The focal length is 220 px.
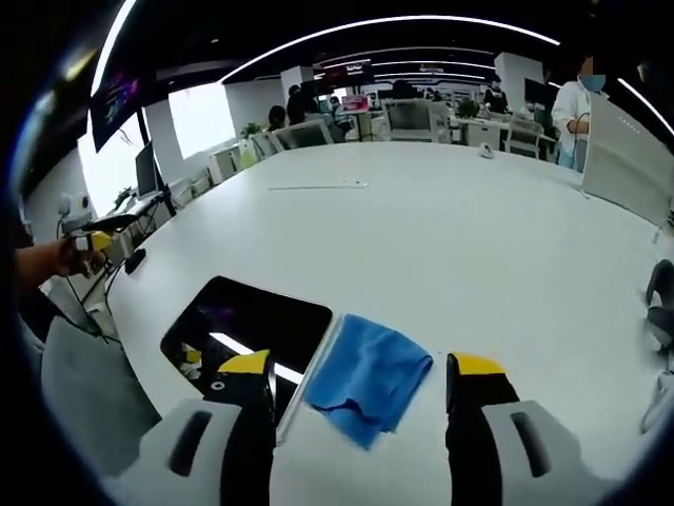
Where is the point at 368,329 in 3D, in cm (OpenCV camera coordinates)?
(2.0, 7.1, 21.1)

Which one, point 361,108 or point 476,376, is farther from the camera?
point 361,108

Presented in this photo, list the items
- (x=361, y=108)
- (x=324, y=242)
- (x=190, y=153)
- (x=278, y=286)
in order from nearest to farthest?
1. (x=278, y=286)
2. (x=324, y=242)
3. (x=361, y=108)
4. (x=190, y=153)

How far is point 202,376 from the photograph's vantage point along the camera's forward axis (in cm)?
18.1

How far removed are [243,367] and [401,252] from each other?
0.257m

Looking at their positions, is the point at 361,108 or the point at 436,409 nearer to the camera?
the point at 436,409

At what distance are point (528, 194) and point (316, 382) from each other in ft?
1.966

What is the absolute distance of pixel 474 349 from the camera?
0.576 feet

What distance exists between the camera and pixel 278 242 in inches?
14.53

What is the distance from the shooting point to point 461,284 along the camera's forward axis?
0.791ft

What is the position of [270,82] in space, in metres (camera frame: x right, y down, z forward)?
(-2.253, -5.063, 4.665)

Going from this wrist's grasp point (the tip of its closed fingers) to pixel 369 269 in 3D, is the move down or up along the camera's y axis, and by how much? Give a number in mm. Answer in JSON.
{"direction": "up", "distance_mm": 40}

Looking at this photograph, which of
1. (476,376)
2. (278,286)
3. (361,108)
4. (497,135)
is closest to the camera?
(476,376)

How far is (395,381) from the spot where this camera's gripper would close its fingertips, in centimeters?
7.0

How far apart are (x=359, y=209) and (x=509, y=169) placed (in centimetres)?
56.9

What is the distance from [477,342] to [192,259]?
19.76 inches

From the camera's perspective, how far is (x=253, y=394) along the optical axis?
2.65 inches

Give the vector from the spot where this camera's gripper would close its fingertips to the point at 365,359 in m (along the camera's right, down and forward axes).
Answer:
(0.004, 0.033, 0.049)

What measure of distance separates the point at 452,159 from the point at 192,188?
5.081m

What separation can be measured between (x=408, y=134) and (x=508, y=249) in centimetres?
178.6

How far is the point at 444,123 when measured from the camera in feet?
5.807

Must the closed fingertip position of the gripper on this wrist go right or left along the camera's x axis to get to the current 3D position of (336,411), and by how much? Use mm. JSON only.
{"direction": "left", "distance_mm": 20}

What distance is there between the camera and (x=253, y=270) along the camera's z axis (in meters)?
0.320

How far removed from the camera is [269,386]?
0.262ft

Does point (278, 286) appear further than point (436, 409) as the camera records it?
Yes

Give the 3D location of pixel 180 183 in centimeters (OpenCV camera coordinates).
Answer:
(-352.5, -154.9, 351.4)

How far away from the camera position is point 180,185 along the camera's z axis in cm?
355.9
